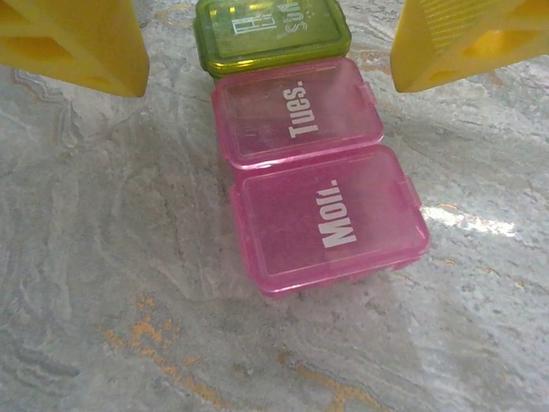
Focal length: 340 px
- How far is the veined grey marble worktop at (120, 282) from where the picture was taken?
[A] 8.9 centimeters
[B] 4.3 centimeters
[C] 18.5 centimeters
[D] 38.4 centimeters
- [A] 8.9 centimeters
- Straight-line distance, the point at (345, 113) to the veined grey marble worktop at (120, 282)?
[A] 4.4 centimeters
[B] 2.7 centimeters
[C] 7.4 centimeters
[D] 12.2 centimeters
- [C] 7.4 centimeters
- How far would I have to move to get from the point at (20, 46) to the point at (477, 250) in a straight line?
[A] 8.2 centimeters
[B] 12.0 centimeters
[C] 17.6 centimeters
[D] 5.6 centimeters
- [B] 12.0 centimeters
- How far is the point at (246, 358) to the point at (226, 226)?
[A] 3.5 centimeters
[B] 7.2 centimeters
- [A] 3.5 centimeters
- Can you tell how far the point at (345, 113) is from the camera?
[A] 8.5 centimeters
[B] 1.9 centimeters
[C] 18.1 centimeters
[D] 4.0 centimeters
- [A] 8.5 centimeters
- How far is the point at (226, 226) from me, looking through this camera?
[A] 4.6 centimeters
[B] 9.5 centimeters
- [B] 9.5 centimeters
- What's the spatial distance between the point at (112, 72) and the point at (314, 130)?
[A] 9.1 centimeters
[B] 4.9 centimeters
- [B] 4.9 centimeters
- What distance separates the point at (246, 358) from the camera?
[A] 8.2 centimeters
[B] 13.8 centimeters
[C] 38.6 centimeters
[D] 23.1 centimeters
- [A] 8.2 centimeters
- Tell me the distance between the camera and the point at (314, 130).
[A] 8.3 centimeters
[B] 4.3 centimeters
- [A] 8.3 centimeters
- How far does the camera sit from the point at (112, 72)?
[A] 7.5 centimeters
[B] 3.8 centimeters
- [A] 7.5 centimeters
